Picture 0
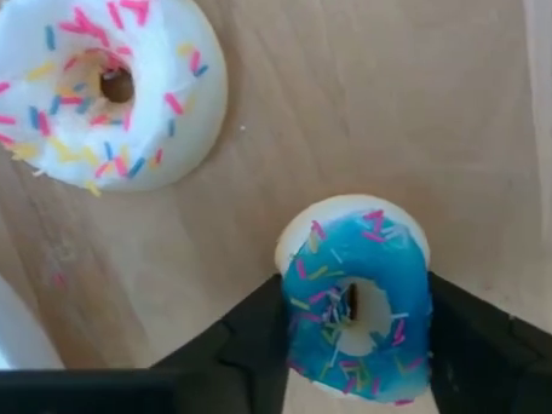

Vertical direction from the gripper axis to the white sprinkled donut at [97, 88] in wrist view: Up.
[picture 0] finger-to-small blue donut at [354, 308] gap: 1.7 centimeters.
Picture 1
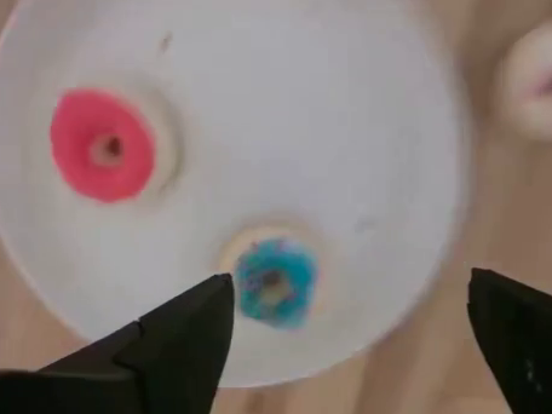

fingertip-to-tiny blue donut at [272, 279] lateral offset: Left 2.7 centimeters.
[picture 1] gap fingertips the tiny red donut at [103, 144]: 11.1 centimeters.
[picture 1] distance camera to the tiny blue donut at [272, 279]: 17.2 centimeters.
